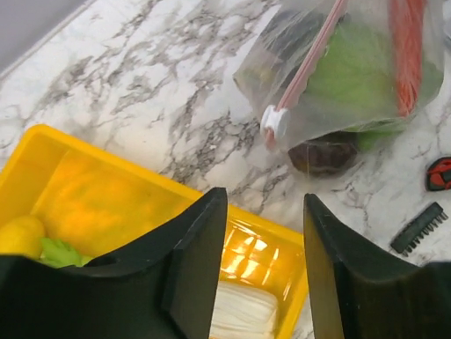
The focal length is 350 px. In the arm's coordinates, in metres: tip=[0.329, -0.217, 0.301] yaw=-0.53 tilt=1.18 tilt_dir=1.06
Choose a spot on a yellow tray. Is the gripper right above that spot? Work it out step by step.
Yellow tray: at (56, 178)
Where the gripper would land: (280, 241)
Offset right in the picture ≈ -0.295 m
Offset up in the picture ≈ 0.084 m
Picture right, in the arm's axes = (cos(yaw), sin(yaw)) = (cos(-0.53), sin(-0.53)) = (0.863, -0.506)
Picture up, in the arm's axes = (-sin(yaw), cos(yaw)) = (0.506, 0.863)
Move = offset right × picture right + offset up × picture up = -0.295 × (0.863, -0.506) + 0.084 × (0.506, 0.863) = (-0.212, 0.222) m
New position = tip + move = (0.329, -0.217) + (-0.212, 0.222) = (0.117, 0.005) m
Distance to move = √((-0.212)² + 0.222²) = 0.307 m
Lined up (within 0.02 m)? 0.307 ≥ 0.02, so no
